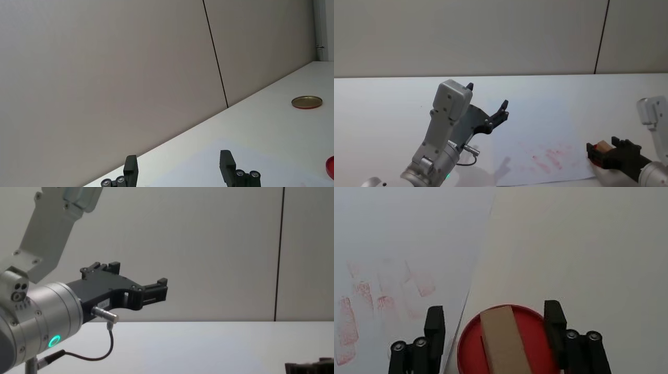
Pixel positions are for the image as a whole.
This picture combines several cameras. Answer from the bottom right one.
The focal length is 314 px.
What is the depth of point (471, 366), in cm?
16.6
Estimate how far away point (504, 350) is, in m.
0.152
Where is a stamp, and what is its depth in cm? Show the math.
Location: (506, 344)
Edges: (484, 349), (522, 340)
Size in pixels = sqrt((522 - 484)^2 + (349 - 340)^2) = 39 px
Physical size: about 1.9 cm
Depth = focal length * physical size / size in pixels = 314 * 1.9 / 39 = 15.3 cm
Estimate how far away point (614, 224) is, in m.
0.284
